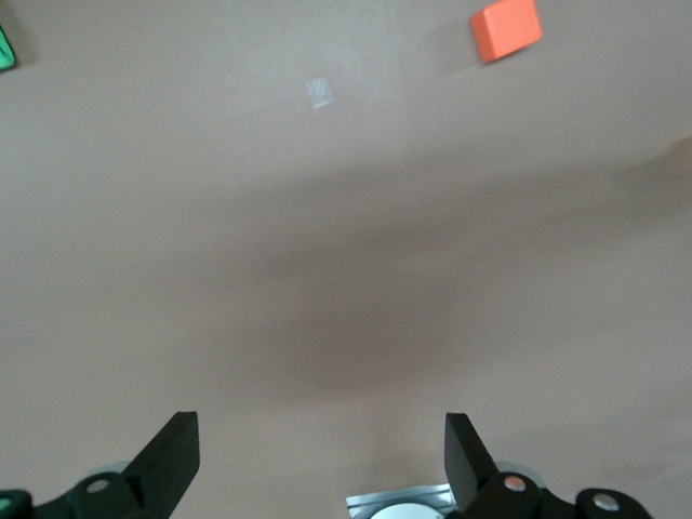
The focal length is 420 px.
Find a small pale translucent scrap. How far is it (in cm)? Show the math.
Position in the image: (318, 85)
Edge pixels: (316, 78), (323, 106)
Apparent size = √((323 − 316)² + (106 − 78)²) = 29 px
Physical size ≈ 3.2 cm
Depth = focal length × physical size ÷ apparent size = 420 × 3.2 ÷ 29 = 46.3 cm
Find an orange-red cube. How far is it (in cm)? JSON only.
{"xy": [508, 26], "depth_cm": 42.2}
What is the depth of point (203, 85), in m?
0.479
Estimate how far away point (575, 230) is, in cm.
55.3
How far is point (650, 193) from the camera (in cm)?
53.8
